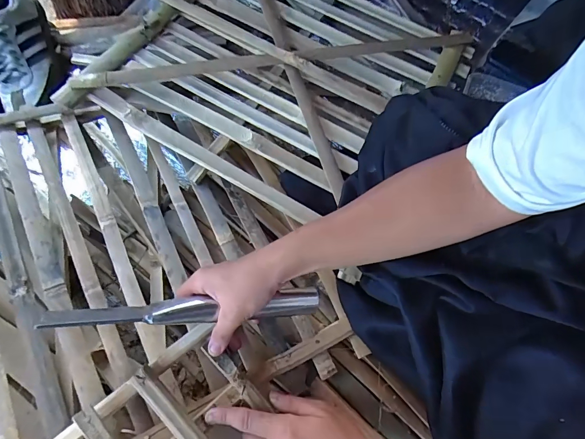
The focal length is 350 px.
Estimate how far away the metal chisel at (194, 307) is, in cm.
36.5
